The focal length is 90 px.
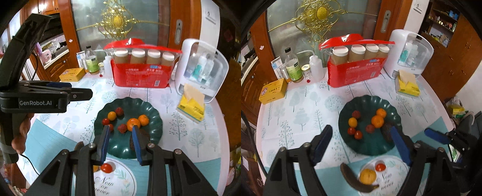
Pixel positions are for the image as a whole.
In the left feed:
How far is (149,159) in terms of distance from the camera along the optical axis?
0.062 m

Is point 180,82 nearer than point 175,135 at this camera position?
No

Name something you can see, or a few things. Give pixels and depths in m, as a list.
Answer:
- dark green scalloped plate (156,120): 0.312 m
- white plate (120,182): 0.203 m
- tomato (106,167): 0.218 m

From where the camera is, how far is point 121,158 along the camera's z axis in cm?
25.6

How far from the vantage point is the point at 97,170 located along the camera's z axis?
23.0 centimetres

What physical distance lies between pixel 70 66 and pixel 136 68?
5.247 ft

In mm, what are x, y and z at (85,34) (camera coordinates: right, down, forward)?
(-240, -473, 466)

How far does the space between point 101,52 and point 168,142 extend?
1.882 ft

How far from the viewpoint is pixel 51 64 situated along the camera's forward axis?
1.029 meters

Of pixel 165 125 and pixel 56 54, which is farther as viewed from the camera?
pixel 56 54

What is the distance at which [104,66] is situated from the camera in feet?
1.621

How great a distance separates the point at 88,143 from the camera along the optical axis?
11.56 inches

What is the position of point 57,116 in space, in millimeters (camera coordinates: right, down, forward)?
(-311, 65, 374)

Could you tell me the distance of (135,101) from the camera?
37.8 centimetres

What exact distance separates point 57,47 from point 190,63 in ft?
6.107

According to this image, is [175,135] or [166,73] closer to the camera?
[175,135]

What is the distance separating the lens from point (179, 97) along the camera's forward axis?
0.404 m

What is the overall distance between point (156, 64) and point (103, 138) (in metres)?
0.355
